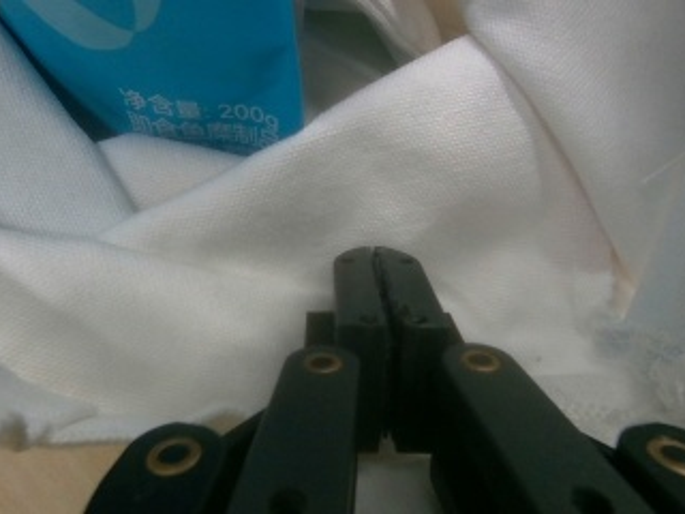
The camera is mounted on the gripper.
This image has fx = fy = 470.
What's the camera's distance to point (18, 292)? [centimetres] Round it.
about 11 cm
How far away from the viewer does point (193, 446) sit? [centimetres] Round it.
about 6 cm
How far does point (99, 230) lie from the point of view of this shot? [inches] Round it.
about 5 in
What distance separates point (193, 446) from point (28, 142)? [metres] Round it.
about 0.12 m
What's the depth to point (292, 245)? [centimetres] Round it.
about 13 cm
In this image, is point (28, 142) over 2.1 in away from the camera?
yes
